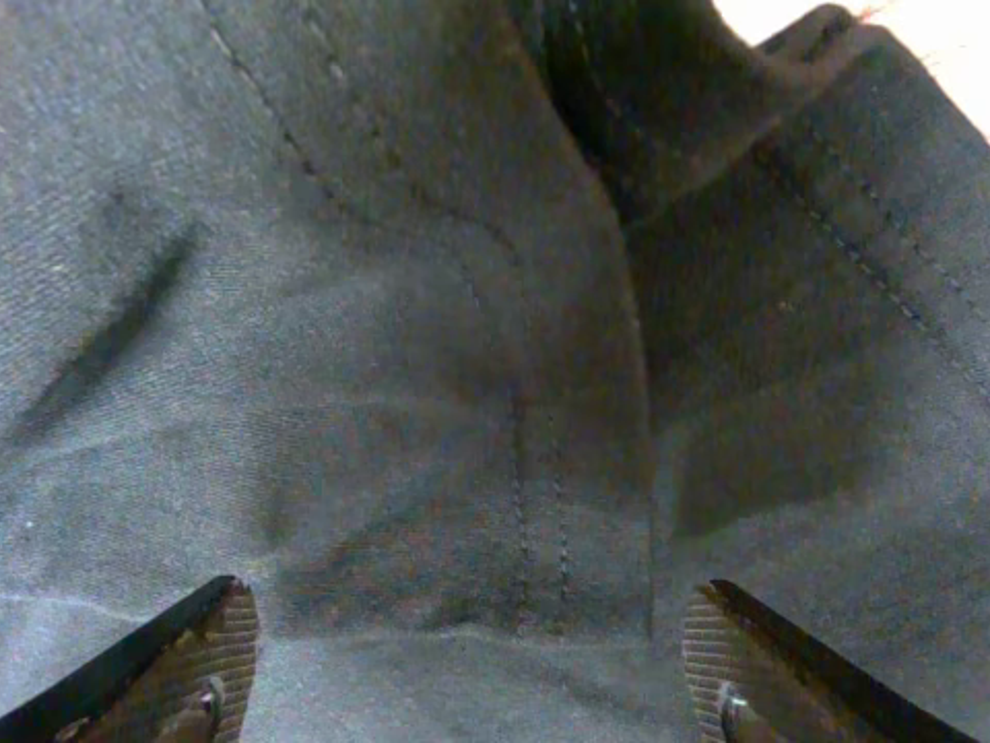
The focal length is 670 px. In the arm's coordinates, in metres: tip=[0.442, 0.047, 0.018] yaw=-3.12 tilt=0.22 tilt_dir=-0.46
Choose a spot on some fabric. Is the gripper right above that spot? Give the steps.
Fabric: at (590, 372)
Where the gripper would land: (496, 522)
Error right in the image ≈ 0.015 m
Error up in the image ≈ 0.029 m
Image right, in the arm's axes = (cos(yaw), sin(yaw)) = (cos(-3.12), sin(-3.12)) = (-1.000, -0.022)
Image up, in the arm's axes = (-sin(yaw), cos(yaw)) = (0.022, -1.000)
Move = error right × image right + error up × image up = 0.015 × (-1.000, -0.022) + 0.029 × (0.022, -1.000) = (-0.014, -0.029) m
New position = tip + move = (0.442, 0.047) + (-0.014, -0.029) = (0.428, 0.018) m
Length of the move = √((-0.014)² + (-0.029)²) = 0.032 m
Lined up (within 0.02 m)? 0.032 ≥ 0.02, so no
